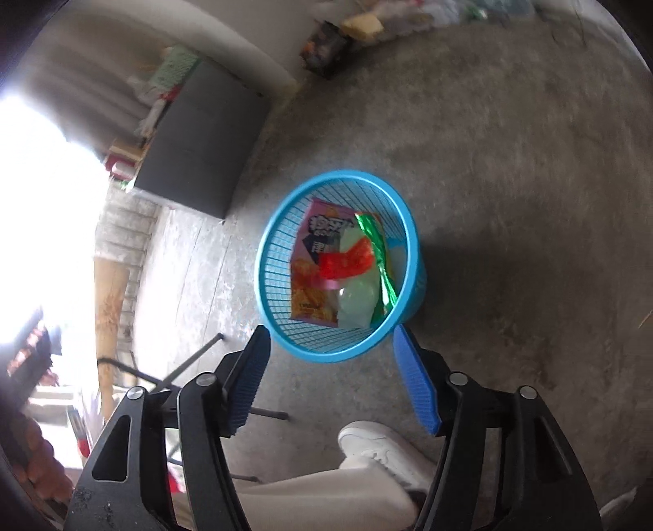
Estimate how far from the lens point <220, 206> is.
89 centimetres
Is point <520, 363> less than 15 centimetres from the camera?
No
does point <438, 395> exceed 3 centimetres in distance from the camera
Yes
What's the depth to point <212, 417>?
6 centimetres
Say the depth of point <203, 134>.
74 centimetres
Next, the distance between point <220, 206> and point <212, 417>.
97 centimetres
